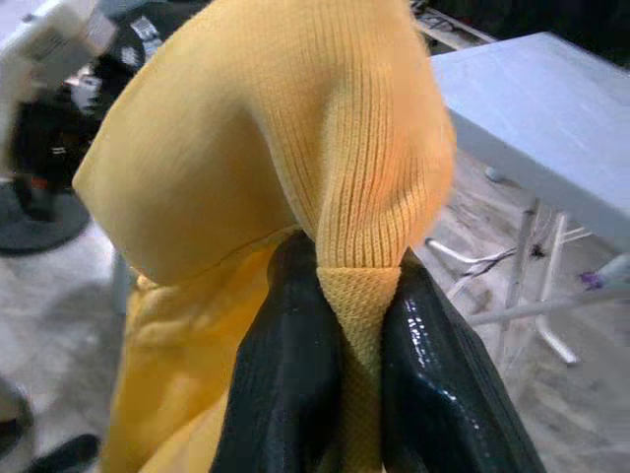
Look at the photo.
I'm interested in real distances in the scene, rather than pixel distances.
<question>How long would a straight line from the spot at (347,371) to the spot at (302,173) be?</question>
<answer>3.4cm</answer>
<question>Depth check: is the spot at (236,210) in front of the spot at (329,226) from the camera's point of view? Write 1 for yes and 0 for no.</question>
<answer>0</answer>
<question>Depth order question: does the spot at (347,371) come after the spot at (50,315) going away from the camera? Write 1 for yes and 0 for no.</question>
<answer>0</answer>
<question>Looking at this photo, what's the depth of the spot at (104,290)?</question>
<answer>96.0cm</answer>
